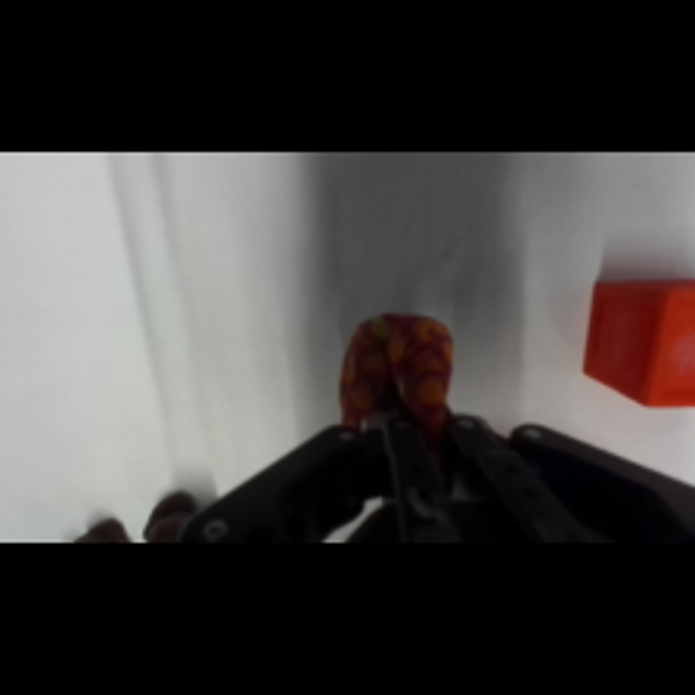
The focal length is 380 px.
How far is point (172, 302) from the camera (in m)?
0.23
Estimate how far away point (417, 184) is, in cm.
20.7
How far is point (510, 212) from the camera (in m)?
0.21
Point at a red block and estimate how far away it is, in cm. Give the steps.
Location: (640, 345)
Edge pixels: (639, 283), (639, 401)
Apparent size = 401 - 283 = 118 px
Actual size ≈ 5.7 cm
Distance = focal length · actual size / apparent size = 380 · 5.7 / 118 = 18.4 cm
